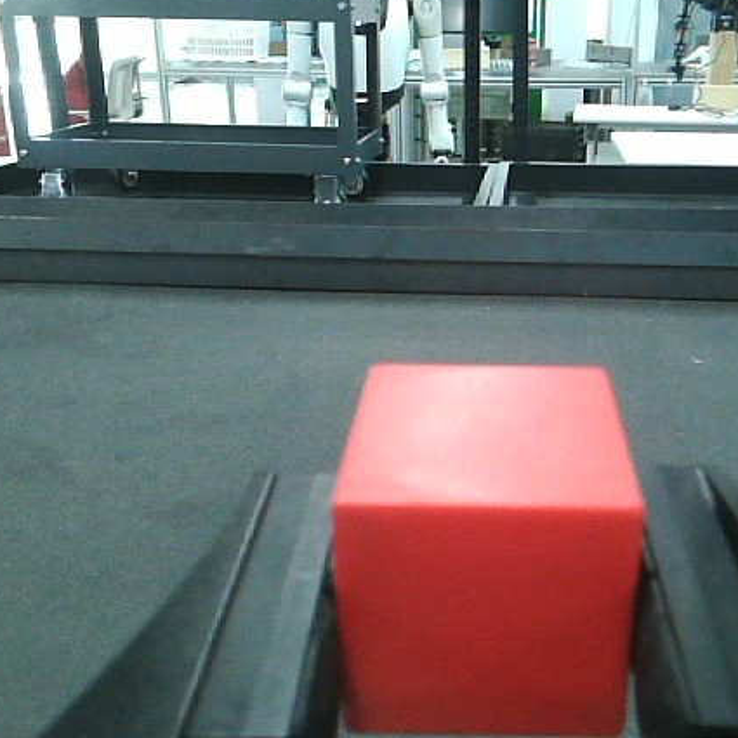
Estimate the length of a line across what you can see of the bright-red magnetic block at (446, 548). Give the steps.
Actual span ≈ 3.1 cm
Endpoints: (333, 547), (639, 551)
Span in the image = √((639 − 333)² + (551 − 547)²) = 306 px
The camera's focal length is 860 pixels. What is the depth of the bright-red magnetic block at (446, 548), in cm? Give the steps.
Distance = focal length × actual span / span in the image = 860 × 3.1 / 306 = 8.7 cm
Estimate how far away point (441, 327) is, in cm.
87.6
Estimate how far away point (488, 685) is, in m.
0.094
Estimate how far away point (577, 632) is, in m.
0.091
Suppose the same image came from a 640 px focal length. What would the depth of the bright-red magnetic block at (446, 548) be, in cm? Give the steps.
Distance = focal length × actual span / span in the image = 640 × 3.1 / 306 = 6.5 cm
